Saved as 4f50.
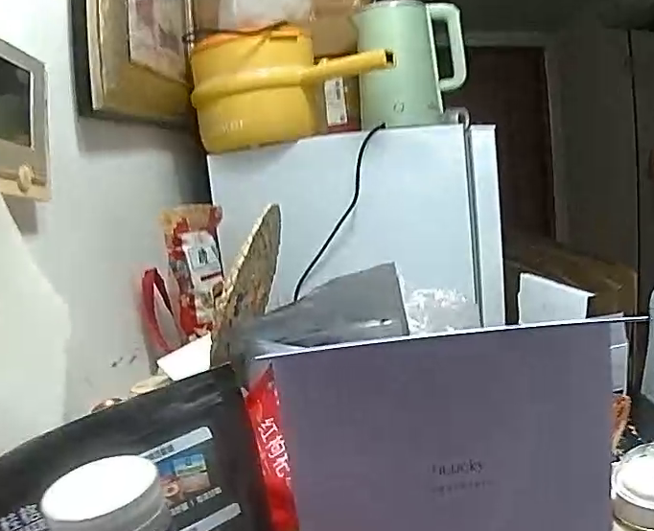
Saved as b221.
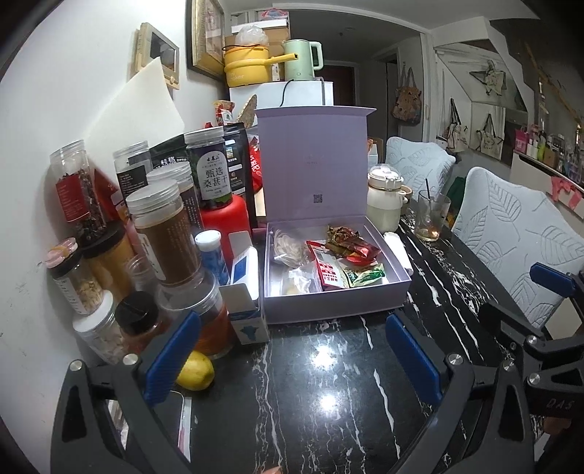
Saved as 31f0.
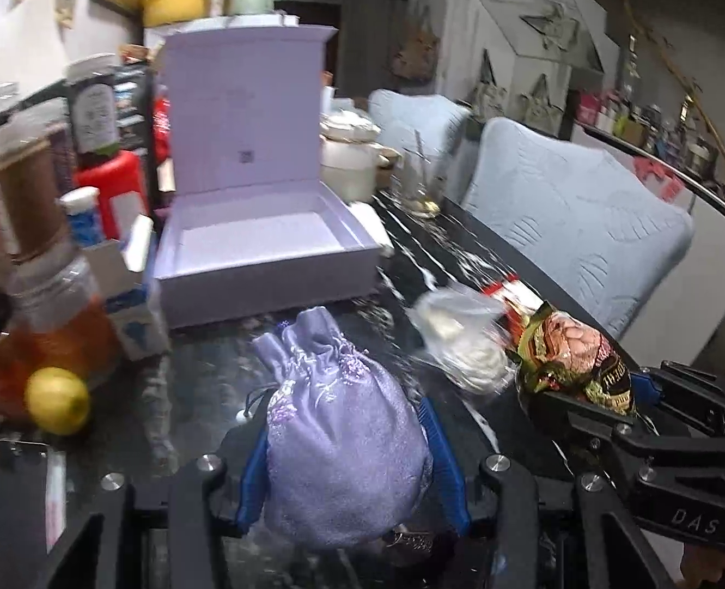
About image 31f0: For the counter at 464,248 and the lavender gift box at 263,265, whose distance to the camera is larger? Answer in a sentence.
Of the counter at 464,248 and the lavender gift box at 263,265, the more remote from the camera is the counter.
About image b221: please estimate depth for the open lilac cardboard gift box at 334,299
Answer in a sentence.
The open lilac cardboard gift box at 334,299 appears at a camera distance of 30.0 centimeters.
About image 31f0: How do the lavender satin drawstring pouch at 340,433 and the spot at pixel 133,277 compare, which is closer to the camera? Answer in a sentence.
Of the lavender satin drawstring pouch at 340,433 and the spot at pixel 133,277, the camera is closer to the lavender satin drawstring pouch at 340,433.
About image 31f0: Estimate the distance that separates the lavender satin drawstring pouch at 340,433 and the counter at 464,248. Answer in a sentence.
In the real scene, the lavender satin drawstring pouch at 340,433 and the counter at 464,248 are separated by 43.9 centimeters, point to point.
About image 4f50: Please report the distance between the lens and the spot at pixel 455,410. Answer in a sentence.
The spot at pixel 455,410 has a depth from the camera of 35.5 centimeters.
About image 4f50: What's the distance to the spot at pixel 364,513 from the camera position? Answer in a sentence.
The camera is separated from the spot at pixel 364,513 by 35.8 centimeters.
